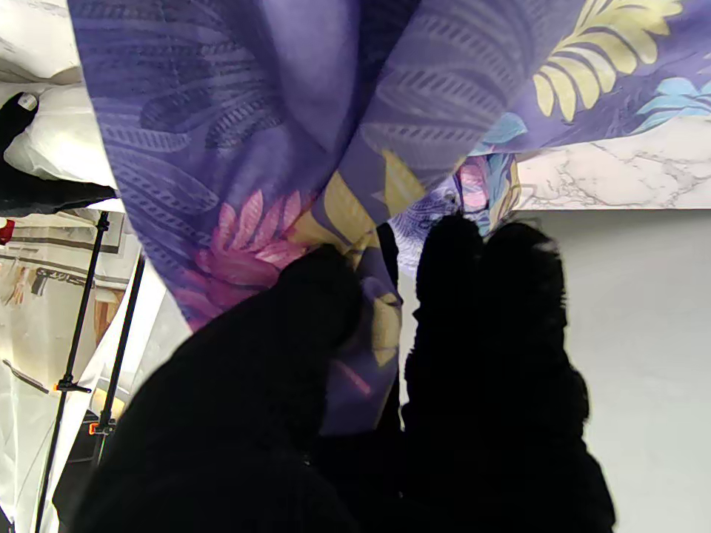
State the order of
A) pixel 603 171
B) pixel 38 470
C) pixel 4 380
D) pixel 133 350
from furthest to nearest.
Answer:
pixel 4 380, pixel 38 470, pixel 133 350, pixel 603 171

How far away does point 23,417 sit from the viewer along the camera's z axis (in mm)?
1437

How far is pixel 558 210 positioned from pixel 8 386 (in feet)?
6.658

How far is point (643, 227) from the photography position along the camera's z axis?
16.52 inches

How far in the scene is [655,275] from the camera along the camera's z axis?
402mm

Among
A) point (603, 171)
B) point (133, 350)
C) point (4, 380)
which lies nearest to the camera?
point (603, 171)

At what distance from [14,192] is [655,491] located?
0.680 meters

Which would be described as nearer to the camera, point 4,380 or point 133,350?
point 133,350

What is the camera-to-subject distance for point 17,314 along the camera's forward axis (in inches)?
66.53

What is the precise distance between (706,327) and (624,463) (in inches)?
5.94

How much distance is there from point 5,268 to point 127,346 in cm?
142.1

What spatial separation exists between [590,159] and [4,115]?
50.1 cm

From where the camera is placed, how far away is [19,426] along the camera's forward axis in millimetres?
1444

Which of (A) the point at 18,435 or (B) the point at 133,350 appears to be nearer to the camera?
(B) the point at 133,350

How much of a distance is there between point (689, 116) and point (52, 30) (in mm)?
444

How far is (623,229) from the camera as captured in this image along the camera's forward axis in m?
0.431

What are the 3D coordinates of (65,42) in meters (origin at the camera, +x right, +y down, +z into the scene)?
(-0.224, -0.173, 0.314)

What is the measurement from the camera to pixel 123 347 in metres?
1.041

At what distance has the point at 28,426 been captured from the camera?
1402mm

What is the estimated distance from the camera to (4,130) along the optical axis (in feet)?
1.164

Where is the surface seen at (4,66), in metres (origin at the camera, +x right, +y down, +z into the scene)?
(-0.319, -0.182, 0.367)

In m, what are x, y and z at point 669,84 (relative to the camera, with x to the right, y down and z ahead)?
(0.162, -0.094, 0.213)

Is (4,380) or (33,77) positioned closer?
(33,77)
